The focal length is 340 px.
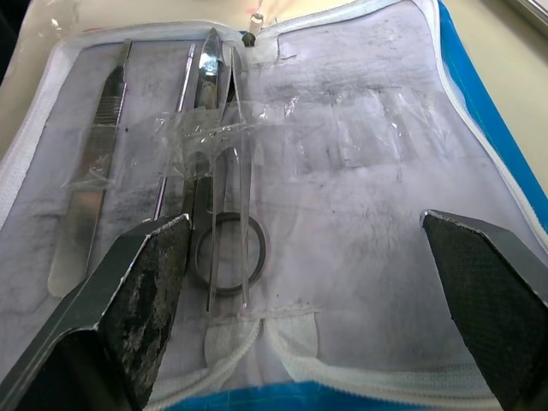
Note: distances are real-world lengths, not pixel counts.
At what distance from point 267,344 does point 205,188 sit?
5.2 cm

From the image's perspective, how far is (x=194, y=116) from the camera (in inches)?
4.92

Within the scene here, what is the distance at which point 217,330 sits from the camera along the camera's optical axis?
0.089m

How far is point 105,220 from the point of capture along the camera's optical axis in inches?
4.29

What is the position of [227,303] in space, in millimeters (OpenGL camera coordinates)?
(-13, -28, -93)

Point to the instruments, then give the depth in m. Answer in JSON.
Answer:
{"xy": [201, 163], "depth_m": 0.113}

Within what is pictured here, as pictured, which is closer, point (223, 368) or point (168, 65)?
point (223, 368)

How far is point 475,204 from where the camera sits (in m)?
0.101

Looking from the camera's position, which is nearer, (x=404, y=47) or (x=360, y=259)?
(x=360, y=259)

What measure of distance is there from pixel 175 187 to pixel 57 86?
0.292 ft

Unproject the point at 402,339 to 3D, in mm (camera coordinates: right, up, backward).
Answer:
(33, -35, -86)

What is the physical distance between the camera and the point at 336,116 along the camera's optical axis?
12.4 cm

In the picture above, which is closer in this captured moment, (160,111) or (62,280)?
(62,280)

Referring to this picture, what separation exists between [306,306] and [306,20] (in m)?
0.128

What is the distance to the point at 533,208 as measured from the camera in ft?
0.326

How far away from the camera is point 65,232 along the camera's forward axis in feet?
0.351

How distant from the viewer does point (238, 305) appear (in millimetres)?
93
